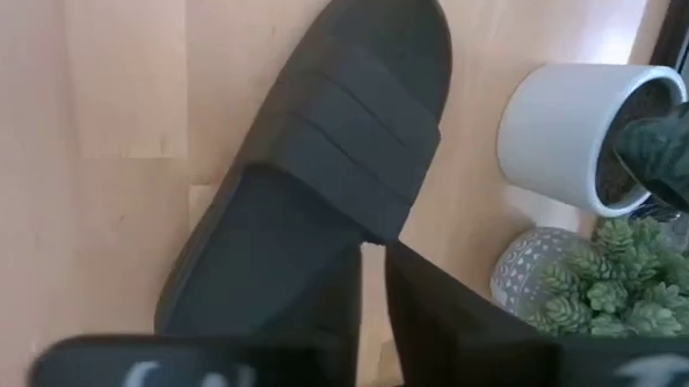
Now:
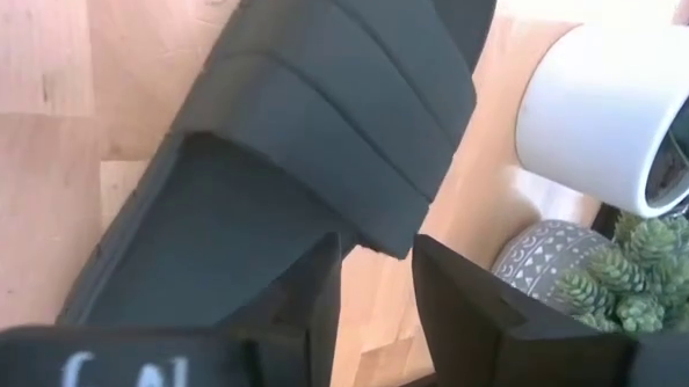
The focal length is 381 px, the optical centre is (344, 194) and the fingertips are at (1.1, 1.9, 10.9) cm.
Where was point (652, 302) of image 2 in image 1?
[615, 286]
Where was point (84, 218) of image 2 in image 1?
[178, 225]
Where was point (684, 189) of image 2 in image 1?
[644, 192]
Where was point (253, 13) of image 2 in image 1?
[285, 90]
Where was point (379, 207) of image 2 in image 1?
[374, 209]
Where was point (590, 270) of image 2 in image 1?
[568, 263]
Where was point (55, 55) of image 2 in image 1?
[167, 120]
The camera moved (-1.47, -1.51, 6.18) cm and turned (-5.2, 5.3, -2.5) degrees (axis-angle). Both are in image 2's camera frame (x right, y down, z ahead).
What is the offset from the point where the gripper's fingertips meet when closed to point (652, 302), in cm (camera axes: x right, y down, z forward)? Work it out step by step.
In image 1: (615, 286)
Lens distortion: small
Without the rotation = (615, 286) rotated by (5.2, -5.3, 2.5) degrees = (558, 256)
Shift in x = 558 − 652 = -94 px
Pixels from centre = 558 − 344 = 214 px
Depth = (focal length × move right − pixels from centre × move ahead) ÷ shift = (381 × (-1.47) − 214 × 6.18) ÷ (-94) = (-560.07 − 1322.52) ÷ (-94) = -1882.59 ÷ (-94) = 20.0 cm
Right of the camera ≈ 16.4 cm
Down from the camera ≈ 5.8 cm
Offset = (right, down, depth) − fingertips = (16.4, 5.8, 20.0) − (1.1, 1.9, 10.9) = (15.3, 3.9, 9.1) cm
Would closing now pinch that exact spot? no
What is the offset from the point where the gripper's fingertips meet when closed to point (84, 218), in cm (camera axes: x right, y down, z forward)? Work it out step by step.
In image 1: (178, 225)
Lens distortion: small
Without the rotation = (178, 225) rotated by (5.2, -5.3, 2.5) degrees = (134, 183)
Shift in x = 134 − 84 = 50 px
Pixels from centre = 134 − 344 = -210 px
Depth = (focal length × move right − pixels from centre × move ahead) ÷ shift = (381 × (-1.47) − (-210) × 6.18) ÷ 50 = (-560.07 − (-1297.8)) ÷ 50 = 737.73 ÷ 50 = 14.8 cm
Right of the camera ≈ -10.3 cm
Down from the camera ≈ 0.9 cm
Offset = (right, down, depth) − fingertips = (-10.3, 0.9, 14.8) − (1.1, 1.9, 10.9) = (-11.4, -1.0, 3.9) cm
Would closing now pinch that exact spot? no
